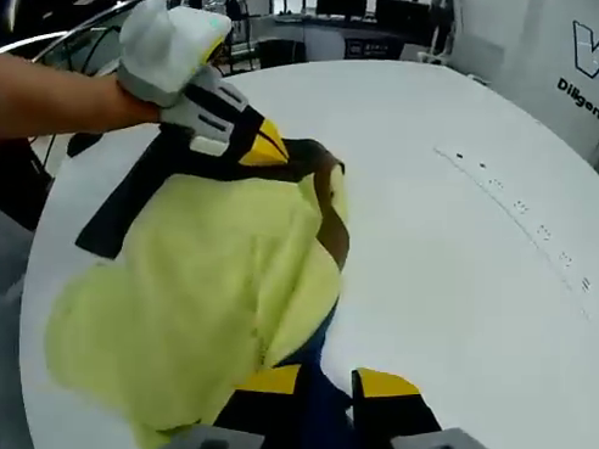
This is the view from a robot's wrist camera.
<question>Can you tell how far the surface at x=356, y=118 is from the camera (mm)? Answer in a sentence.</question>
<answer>Its depth is about 338 mm.</answer>
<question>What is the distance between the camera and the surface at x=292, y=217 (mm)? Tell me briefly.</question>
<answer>Depth: 199 mm.</answer>
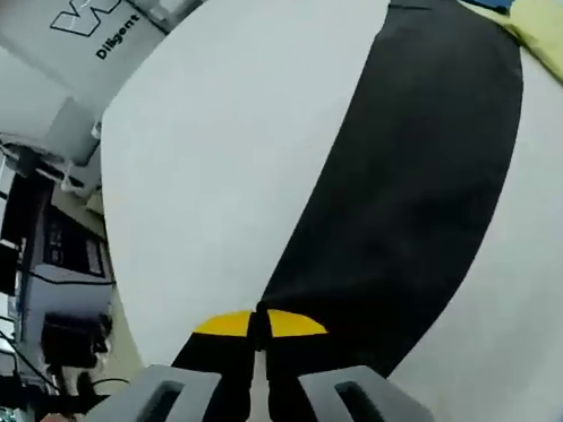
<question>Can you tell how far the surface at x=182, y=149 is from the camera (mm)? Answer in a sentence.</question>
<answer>Its depth is about 235 mm.</answer>
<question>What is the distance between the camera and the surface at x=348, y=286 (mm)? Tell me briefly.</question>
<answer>Depth: 115 mm.</answer>
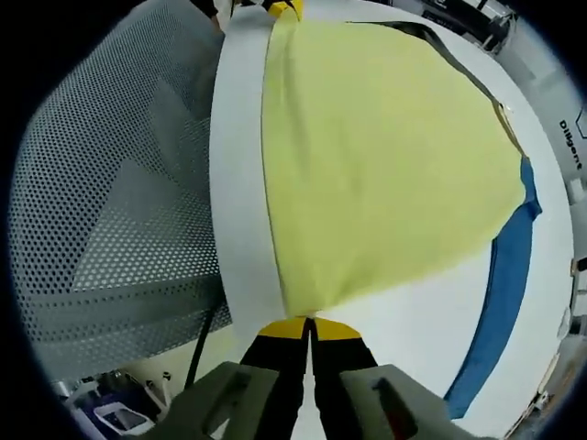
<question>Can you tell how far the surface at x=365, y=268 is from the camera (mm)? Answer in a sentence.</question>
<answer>Its depth is about 125 mm.</answer>
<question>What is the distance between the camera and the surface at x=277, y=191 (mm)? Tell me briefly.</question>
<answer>Depth: 131 mm.</answer>
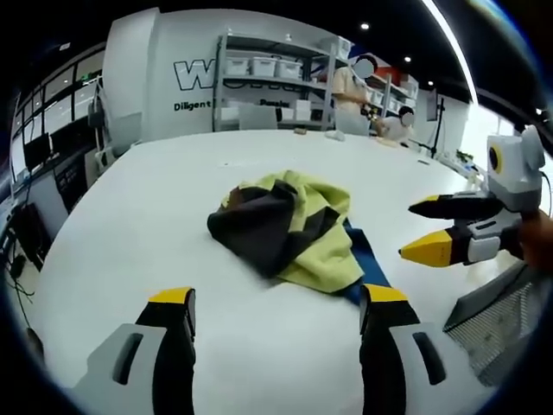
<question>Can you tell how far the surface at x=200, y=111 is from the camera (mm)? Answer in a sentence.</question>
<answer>Its depth is about 2131 mm.</answer>
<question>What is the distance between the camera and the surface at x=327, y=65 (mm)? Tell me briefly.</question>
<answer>Depth: 2136 mm.</answer>
